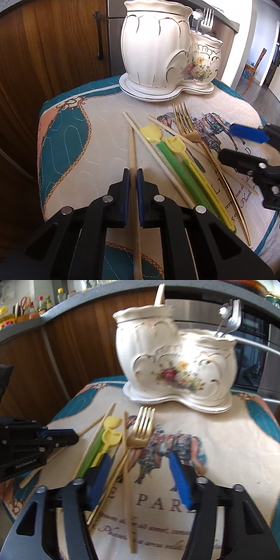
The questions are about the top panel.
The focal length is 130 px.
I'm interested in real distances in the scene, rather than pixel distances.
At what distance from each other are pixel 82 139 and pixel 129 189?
0.285 feet

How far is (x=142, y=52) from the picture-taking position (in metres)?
0.13

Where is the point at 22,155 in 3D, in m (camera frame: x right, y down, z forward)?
(-0.437, 0.058, 0.348)

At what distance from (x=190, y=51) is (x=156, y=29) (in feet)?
0.18

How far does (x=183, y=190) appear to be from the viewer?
118mm

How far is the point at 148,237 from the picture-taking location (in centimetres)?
9.1

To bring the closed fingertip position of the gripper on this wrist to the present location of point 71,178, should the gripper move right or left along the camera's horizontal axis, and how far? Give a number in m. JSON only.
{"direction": "left", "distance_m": 0.060}

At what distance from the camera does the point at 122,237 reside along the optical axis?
90mm

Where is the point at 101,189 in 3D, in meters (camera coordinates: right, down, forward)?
(-0.036, 0.047, 0.115)

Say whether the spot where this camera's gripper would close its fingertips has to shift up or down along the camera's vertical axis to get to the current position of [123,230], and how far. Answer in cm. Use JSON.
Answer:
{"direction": "down", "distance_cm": 4.2}

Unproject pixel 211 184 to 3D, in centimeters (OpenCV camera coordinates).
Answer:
(7.9, 4.9, 12.5)

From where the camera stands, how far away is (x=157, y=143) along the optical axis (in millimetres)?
151

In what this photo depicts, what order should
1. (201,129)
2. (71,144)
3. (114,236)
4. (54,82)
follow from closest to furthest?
(114,236), (71,144), (201,129), (54,82)

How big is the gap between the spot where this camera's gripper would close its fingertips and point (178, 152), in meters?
0.06

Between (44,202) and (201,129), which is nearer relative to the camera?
(44,202)

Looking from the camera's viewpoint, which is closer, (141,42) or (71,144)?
(141,42)

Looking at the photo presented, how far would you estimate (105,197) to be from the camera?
0.258 feet

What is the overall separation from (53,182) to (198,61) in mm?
239

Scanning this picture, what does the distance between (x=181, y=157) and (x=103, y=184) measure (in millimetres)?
88

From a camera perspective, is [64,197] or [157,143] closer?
[64,197]

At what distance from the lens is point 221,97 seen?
0.23m

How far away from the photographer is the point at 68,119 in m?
0.16

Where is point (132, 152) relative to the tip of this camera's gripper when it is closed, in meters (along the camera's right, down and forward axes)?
(0.001, -0.023, 0.013)

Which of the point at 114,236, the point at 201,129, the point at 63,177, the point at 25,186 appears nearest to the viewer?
the point at 114,236

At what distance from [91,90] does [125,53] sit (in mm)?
96

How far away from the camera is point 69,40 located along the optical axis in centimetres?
22.9
